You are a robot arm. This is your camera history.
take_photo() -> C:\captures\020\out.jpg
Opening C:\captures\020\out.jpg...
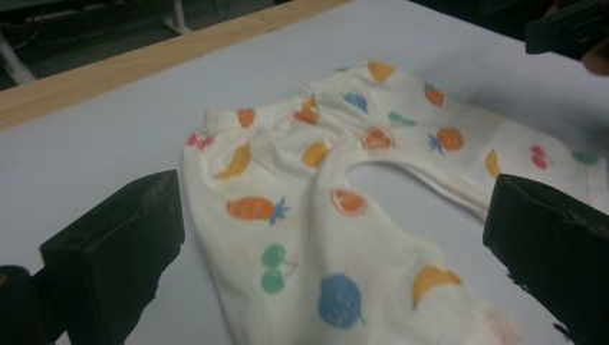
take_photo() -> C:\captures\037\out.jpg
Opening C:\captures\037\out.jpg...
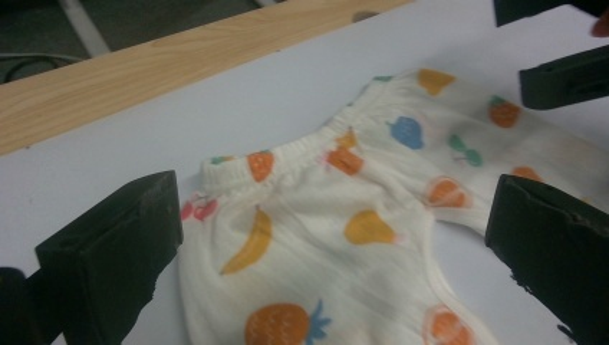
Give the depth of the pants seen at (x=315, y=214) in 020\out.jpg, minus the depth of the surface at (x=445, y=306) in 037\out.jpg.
3.3 cm
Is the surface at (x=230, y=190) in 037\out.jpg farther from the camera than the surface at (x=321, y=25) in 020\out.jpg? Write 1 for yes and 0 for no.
0
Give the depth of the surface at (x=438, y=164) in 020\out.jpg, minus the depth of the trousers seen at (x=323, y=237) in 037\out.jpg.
8.6 cm
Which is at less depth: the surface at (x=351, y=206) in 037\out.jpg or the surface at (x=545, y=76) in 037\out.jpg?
The surface at (x=545, y=76) in 037\out.jpg
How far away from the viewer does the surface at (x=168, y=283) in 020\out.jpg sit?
18.1 cm
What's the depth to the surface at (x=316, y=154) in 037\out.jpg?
21.6 cm
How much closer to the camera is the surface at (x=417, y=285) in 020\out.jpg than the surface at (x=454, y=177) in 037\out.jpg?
4.0 cm
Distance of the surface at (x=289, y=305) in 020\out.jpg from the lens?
17.8 cm
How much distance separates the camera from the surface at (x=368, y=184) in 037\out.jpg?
20.9 cm
